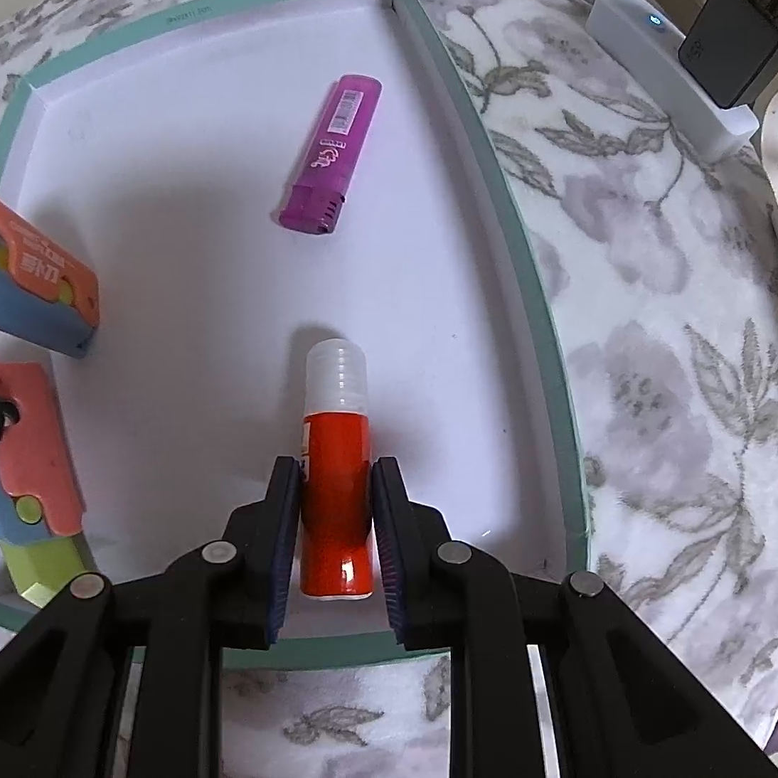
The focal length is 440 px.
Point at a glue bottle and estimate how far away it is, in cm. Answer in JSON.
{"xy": [336, 567], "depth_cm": 10.6}
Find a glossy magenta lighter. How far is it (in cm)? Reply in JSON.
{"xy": [316, 198], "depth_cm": 15.0}
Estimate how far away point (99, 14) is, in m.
0.231
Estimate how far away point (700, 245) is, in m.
0.142
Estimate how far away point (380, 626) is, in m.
0.123
